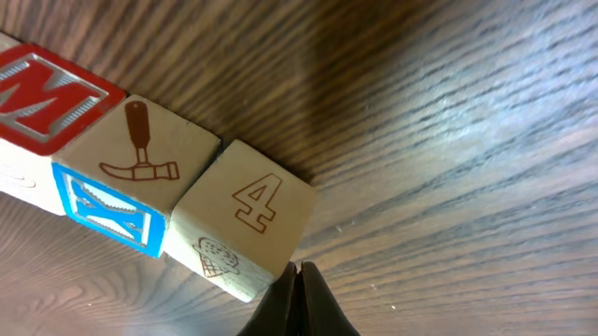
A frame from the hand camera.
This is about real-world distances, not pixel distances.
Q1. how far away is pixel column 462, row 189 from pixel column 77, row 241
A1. approx. 9 in

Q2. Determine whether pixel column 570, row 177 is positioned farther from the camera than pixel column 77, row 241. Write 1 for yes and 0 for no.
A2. 0

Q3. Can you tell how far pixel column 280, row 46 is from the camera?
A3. approx. 3 in

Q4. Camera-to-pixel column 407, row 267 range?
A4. approx. 5 in

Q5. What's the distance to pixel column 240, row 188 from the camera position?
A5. approx. 3 in

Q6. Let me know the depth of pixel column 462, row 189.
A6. approx. 3 in

